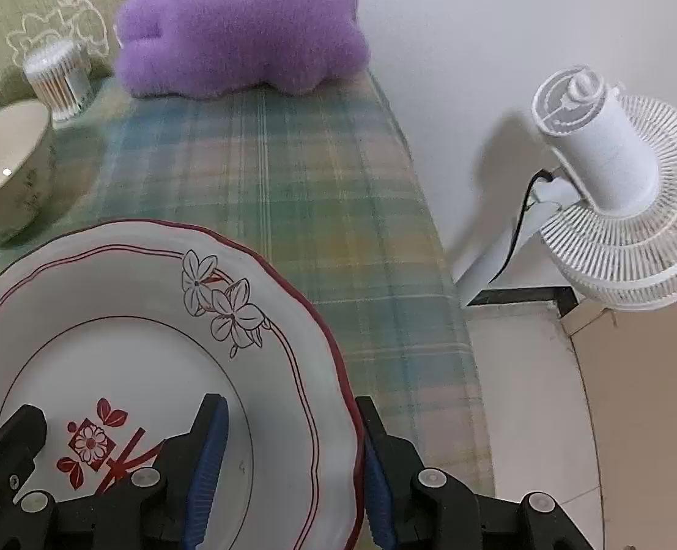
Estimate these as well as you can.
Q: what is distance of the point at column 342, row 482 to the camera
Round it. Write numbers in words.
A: Nine centimetres.
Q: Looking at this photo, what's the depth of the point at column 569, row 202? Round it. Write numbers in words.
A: Thirty-eight centimetres.
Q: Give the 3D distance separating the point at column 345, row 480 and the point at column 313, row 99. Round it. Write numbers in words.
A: Thirty centimetres.
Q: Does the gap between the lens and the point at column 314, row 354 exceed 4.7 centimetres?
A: Yes.
